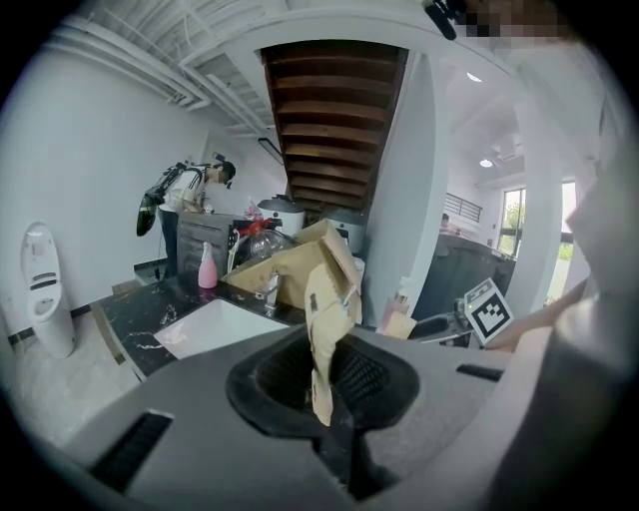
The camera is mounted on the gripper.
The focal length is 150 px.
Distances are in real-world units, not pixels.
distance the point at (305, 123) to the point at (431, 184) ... 1.72 m
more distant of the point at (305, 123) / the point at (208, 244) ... the point at (305, 123)
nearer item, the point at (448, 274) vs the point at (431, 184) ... the point at (431, 184)
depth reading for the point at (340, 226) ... 1.54 m
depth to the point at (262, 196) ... 3.70 m
